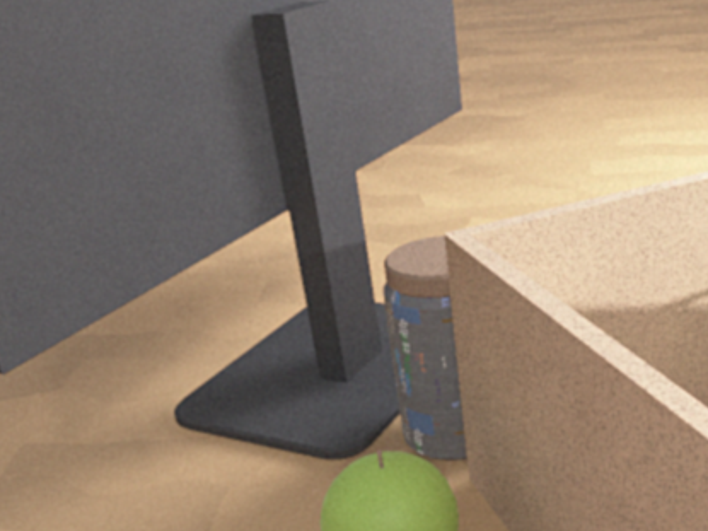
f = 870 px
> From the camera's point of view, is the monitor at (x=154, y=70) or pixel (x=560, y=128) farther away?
Pixel (x=560, y=128)
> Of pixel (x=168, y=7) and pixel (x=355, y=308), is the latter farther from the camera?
Yes
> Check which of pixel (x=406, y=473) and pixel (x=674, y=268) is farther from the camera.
Pixel (x=674, y=268)
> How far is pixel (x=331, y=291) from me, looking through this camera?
641 mm
